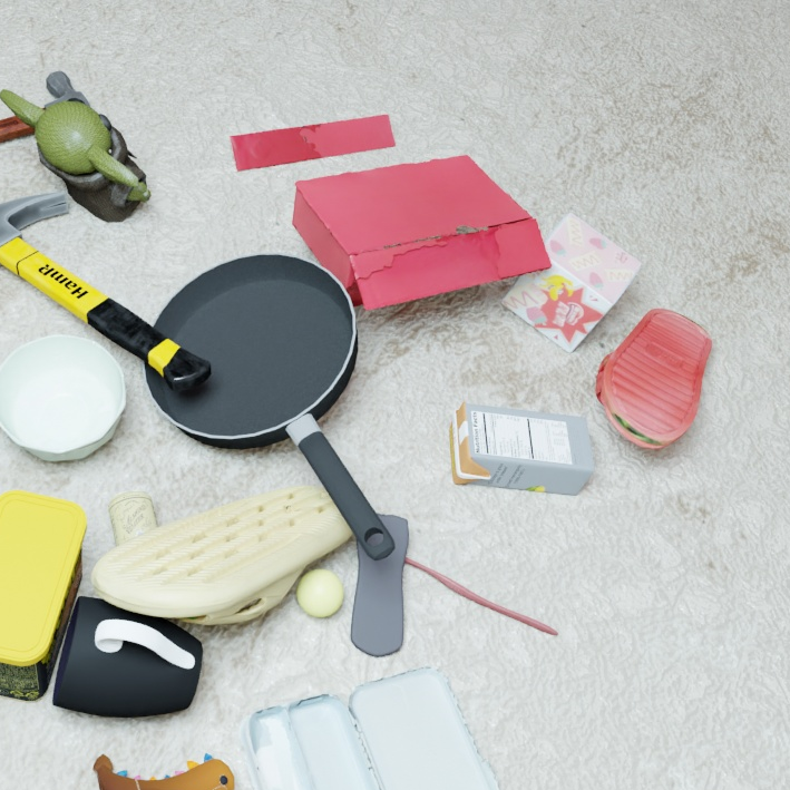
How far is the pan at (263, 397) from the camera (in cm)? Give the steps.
Opposite edges: (192, 281), (387, 557)
True span across the view ≈ 29.9 cm
Span in the image = √((387 − 192)² + (557 − 281)²) = 338 px
Focal length ≈ 1020 px
Distance from the camera = focal length × true span / span in the image = 1020 × 29.9 / 338 = 90.2 cm
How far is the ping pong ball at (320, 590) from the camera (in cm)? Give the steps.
Opposite edges: (320, 568), (320, 618)
True span across the view ≈ 4.2 cm
Span in the image = 618 − 568 = 50 px
Distance from the camera = focal length × true span / span in the image = 1020 × 4.2 / 50 = 85.7 cm
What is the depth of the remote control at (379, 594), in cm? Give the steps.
Opposite edges: (383, 515), (376, 656)
True span across the view ≈ 12.2 cm
Span in the image = √((383 − 376)² + (656 − 515)²) = 141 px
Distance from the camera = focal length × true span / span in the image = 1020 × 12.2 / 141 = 88.3 cm
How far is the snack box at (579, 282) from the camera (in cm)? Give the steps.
Opposite edges: (606, 237), (538, 331)
True span across the view ≈ 12.2 cm
Span in the image = √((606 − 538)² + (331 − 237)²) = 116 px
Distance from the camera = focal length × true span / span in the image = 1020 × 12.2 / 116 = 107.3 cm
